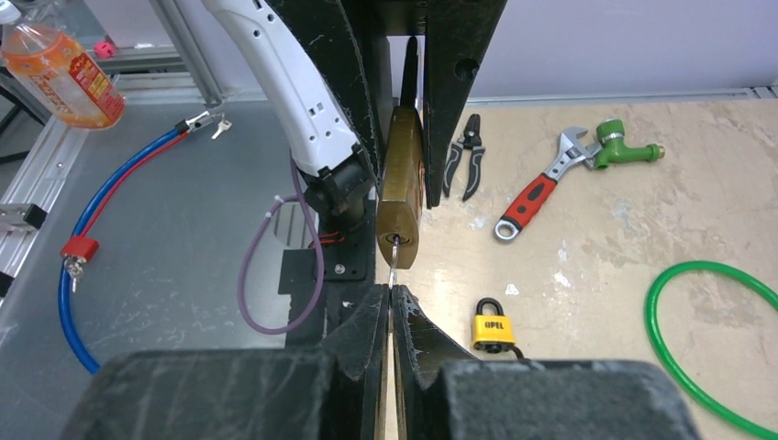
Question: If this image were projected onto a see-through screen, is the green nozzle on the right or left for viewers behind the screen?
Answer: left

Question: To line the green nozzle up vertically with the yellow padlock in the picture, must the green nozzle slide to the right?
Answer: no

